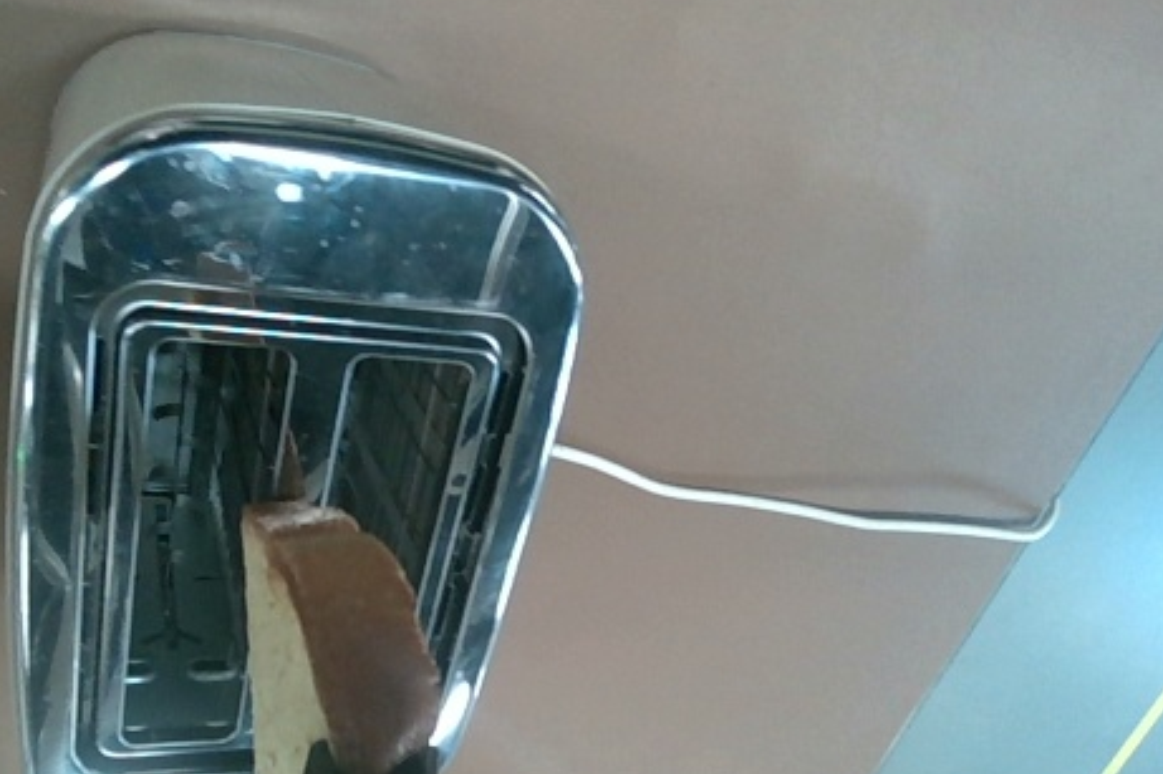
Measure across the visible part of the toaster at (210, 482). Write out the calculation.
True size ≈ 15.4 cm
Opposite edges: (11, 470), (535, 504)
Apparent size = √((535 - 11)² + (504 - 470)²) = 525 px
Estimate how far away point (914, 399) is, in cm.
59.3
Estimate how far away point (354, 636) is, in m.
0.15
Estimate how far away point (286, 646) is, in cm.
16.2
